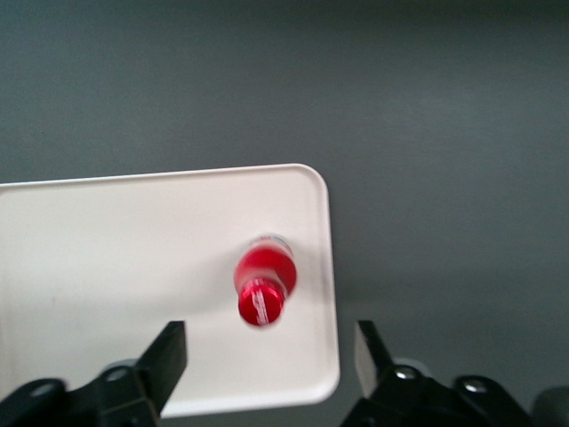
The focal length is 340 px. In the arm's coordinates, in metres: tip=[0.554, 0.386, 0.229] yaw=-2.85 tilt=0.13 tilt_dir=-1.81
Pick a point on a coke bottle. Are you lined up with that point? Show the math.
Coke bottle: pixel (264, 285)
Going straight down, the gripper lands at: (267, 293)
Error right in the image ~ -0.002 m
Error up in the image ~ 0.005 m
Image right, in the arm's axes = (cos(yaw), sin(yaw)) = (cos(-2.85), sin(-2.85)) = (-0.958, -0.287)
Image up, in the arm's axes = (-sin(yaw), cos(yaw)) = (0.287, -0.958)
Move = error right * image right + error up * image up = -0.002 * (-0.958, -0.287) + 0.005 * (0.287, -0.958) = (0.003, -0.004) m
New position = tip + move = (0.554, 0.386) + (0.003, -0.004) = (0.557, 0.382) m
Length of the move = sqrt(0.003**2 + (-0.004)**2) = 0.005 m
Lined up (within 0.02 m)? 0.005 < 0.02, so yes
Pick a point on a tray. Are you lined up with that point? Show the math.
Tray: pixel (108, 285)
Going straight down, the gripper lands at: (267, 293)
Error right in the image ~ -0.173 m
Error up in the image ~ -0.023 m (measured in the arm's xy plane; from this camera angle, the point appears above the landing spot)
Image right, in the arm's axes = (cos(yaw), sin(yaw)) = (cos(-2.85), sin(-2.85)) = (-0.958, -0.287)
Image up, in the arm's axes = (-sin(yaw), cos(yaw)) = (0.287, -0.958)
Move = error right * image right + error up * image up = -0.173 * (-0.958, -0.287) + (-0.023) * (0.287, -0.958) = (0.159, 0.072) m
New position = tip + move = (0.554, 0.386) + (0.159, 0.072) = (0.713, 0.458) m
Length of the move = sqrt(0.159**2 + 0.072**2) = 0.175 m
Lined up (within 0.02 m)? 0.175 >= 0.02, so no
